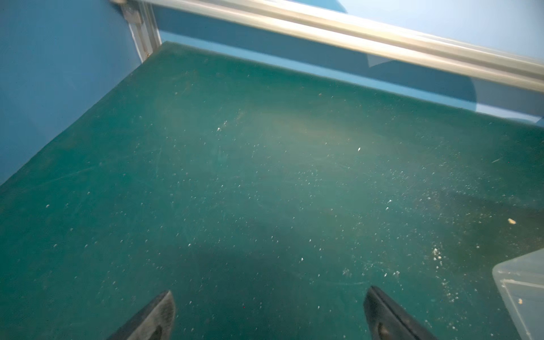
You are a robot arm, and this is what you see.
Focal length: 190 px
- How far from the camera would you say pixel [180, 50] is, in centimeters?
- 34.6 cm
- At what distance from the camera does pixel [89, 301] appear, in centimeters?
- 13.2 cm
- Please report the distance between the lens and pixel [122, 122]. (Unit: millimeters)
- 232 mm
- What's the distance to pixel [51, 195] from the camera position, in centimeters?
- 17.1 cm
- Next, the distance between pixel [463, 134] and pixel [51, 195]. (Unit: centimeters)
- 55.2 cm
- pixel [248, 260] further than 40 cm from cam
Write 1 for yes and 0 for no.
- 0
